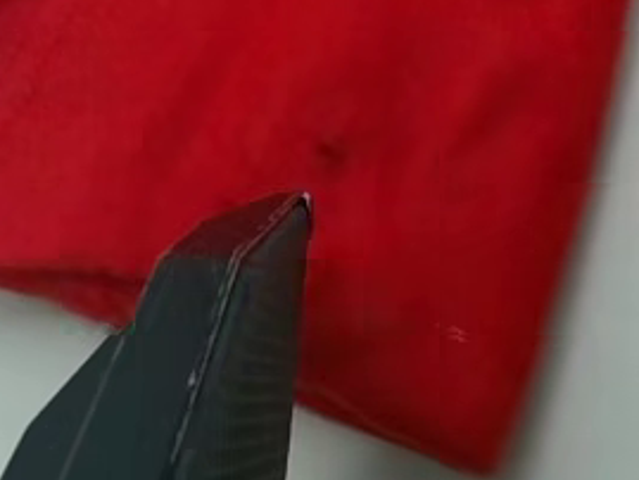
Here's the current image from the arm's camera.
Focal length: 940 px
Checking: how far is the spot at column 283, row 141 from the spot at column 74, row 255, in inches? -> 1 inch
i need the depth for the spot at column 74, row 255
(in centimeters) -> 12 centimeters
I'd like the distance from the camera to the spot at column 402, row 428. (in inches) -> 4 inches
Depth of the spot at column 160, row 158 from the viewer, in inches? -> 5 inches
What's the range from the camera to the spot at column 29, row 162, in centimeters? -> 13 centimeters
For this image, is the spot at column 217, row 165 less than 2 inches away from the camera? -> no
